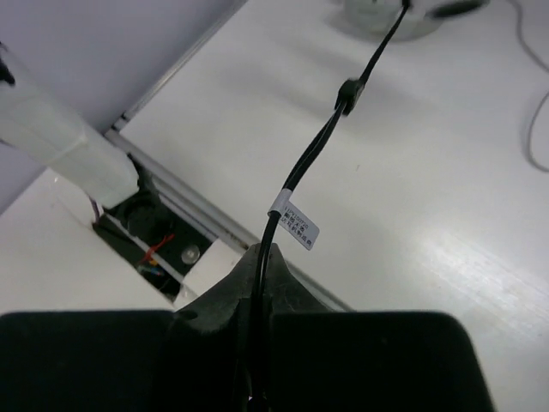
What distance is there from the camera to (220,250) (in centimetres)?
53.5

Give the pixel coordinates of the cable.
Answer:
(313,158)

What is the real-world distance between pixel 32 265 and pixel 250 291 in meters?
0.659

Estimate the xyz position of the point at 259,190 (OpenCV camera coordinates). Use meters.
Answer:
(-0.028, -0.030, 0.564)

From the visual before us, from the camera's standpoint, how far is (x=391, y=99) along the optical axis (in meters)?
0.580

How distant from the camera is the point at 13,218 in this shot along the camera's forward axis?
635 millimetres

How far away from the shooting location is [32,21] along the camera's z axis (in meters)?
0.528

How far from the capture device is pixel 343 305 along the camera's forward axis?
0.471 m

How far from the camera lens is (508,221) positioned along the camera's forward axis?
1.542 feet

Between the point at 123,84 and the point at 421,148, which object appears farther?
the point at 123,84

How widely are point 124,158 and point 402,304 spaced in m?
0.413

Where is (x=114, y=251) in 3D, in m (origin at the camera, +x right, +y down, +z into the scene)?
(-0.275, 0.074, 0.574)

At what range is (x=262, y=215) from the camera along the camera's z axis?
0.545 meters

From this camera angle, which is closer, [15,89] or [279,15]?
[15,89]

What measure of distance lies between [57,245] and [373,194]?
551mm

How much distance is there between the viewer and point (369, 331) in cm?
3.2

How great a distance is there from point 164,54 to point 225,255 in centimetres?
48.5

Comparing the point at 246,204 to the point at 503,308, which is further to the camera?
the point at 246,204
